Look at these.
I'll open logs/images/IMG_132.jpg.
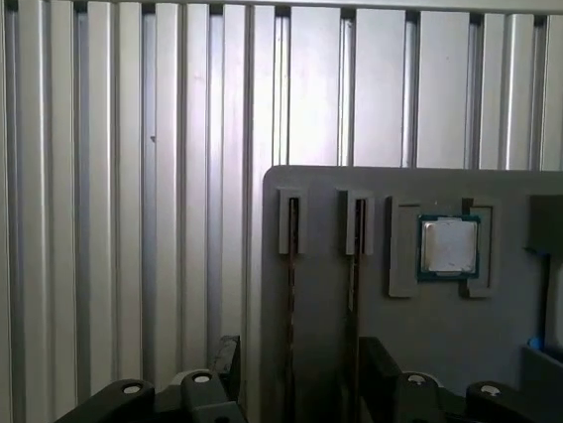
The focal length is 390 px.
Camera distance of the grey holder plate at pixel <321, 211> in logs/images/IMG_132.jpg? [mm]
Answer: 231
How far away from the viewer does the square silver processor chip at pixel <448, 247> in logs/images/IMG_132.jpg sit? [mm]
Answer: 223
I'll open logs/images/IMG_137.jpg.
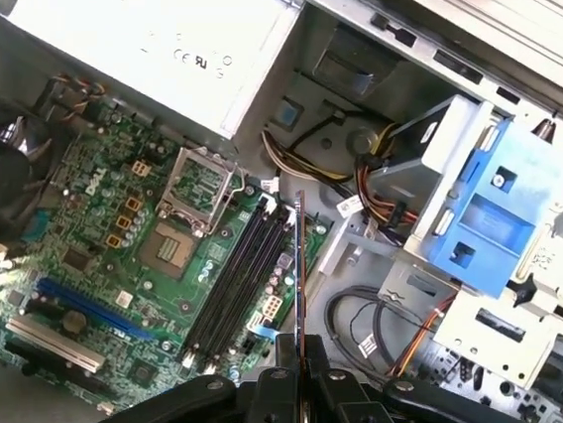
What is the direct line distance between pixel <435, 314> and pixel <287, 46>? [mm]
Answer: 226
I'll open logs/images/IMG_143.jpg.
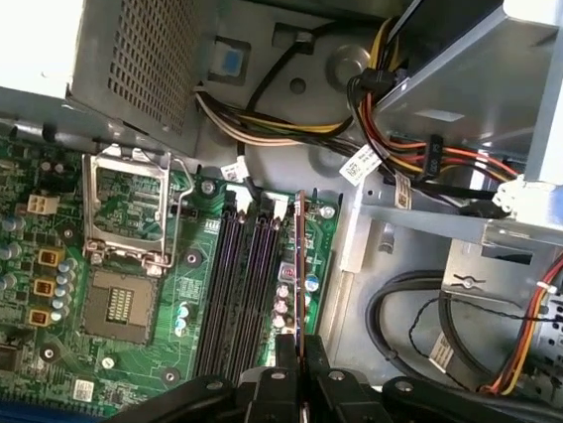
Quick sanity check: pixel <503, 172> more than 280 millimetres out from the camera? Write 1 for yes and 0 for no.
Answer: 0
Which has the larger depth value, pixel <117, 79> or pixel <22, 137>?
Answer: pixel <22, 137>
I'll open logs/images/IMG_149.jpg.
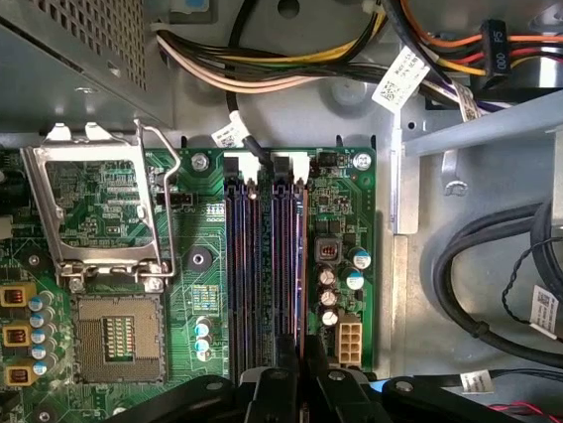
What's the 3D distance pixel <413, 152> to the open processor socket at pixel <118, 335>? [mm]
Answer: 155
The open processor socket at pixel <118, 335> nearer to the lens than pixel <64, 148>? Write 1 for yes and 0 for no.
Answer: 0
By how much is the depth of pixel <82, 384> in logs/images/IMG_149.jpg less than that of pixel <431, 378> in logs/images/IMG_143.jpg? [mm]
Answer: 74
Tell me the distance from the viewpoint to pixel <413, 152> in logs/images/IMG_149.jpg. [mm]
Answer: 166
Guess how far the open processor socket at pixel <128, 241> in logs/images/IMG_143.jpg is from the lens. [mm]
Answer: 226
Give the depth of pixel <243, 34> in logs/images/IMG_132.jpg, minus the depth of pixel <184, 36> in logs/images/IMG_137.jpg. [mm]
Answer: 34
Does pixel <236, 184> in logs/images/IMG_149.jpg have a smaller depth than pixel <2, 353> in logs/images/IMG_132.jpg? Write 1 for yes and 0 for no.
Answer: 1
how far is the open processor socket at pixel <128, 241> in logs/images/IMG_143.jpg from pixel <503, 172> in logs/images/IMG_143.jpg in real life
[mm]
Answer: 217
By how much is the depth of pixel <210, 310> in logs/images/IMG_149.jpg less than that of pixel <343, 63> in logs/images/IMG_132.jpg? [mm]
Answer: 60
